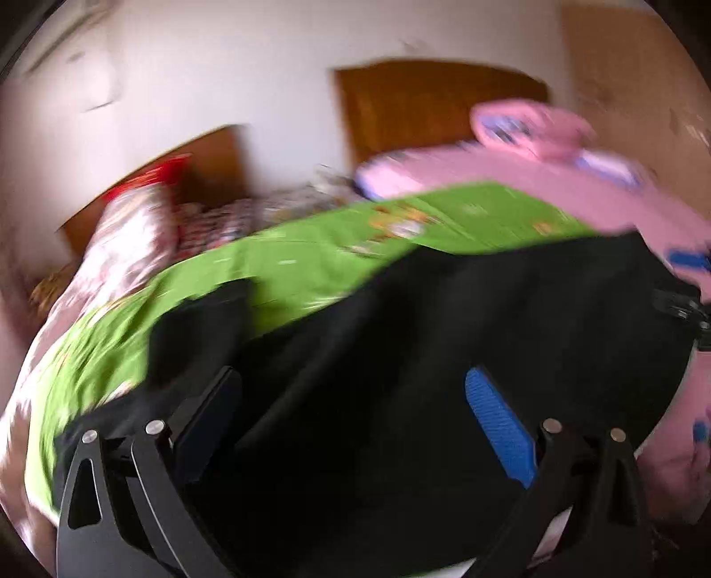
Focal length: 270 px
Camera-to-green sheet at [311, 258] range (millimetres)? Digits only.
Answer:
405
Camera-to-red pillow at [147, 178] range (millimetres)? Digits only.
Answer:
1043
Camera-to-black fleece pants at [445, 320] range (millimetres)? Digits only.
Answer:
242
Camera-to-point at [533, 355] range (millimetres)? Digits only.
Answer:
193
